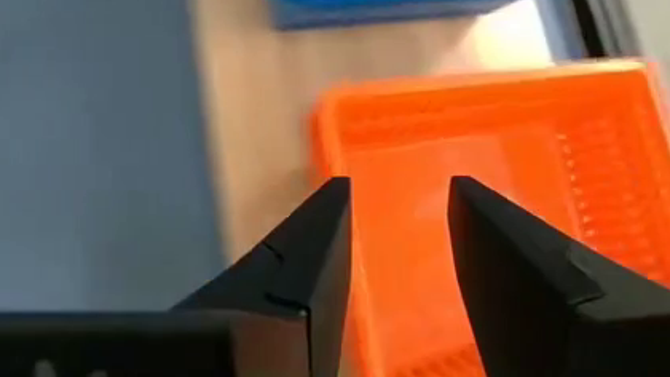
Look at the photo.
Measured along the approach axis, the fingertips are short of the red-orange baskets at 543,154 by 5.7 inches.
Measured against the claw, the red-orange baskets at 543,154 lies right.
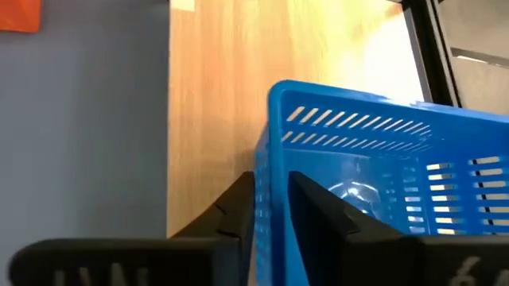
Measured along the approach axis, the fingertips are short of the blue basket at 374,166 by 2.6 inches.
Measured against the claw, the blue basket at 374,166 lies right.
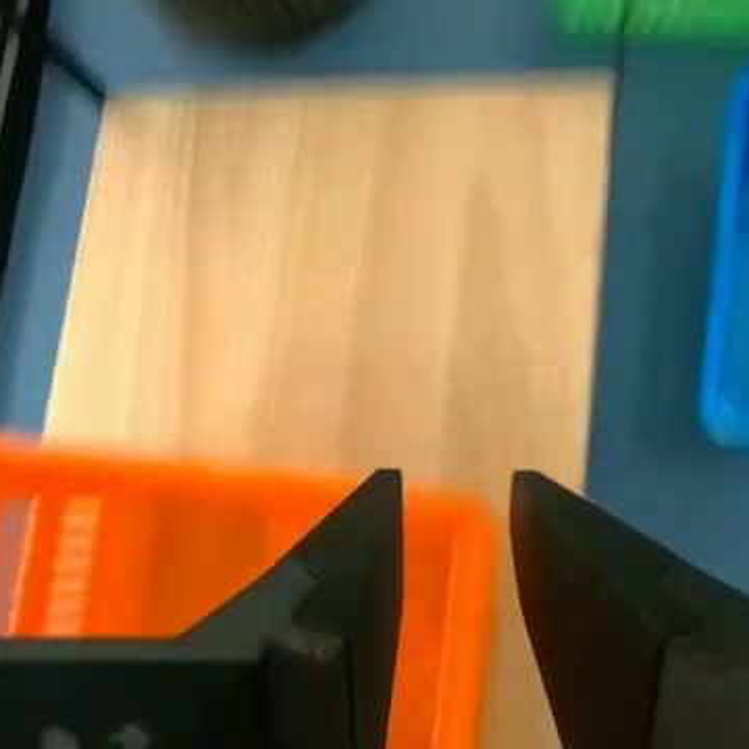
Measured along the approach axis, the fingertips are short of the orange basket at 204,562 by 4.1 inches.
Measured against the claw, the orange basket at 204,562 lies left.
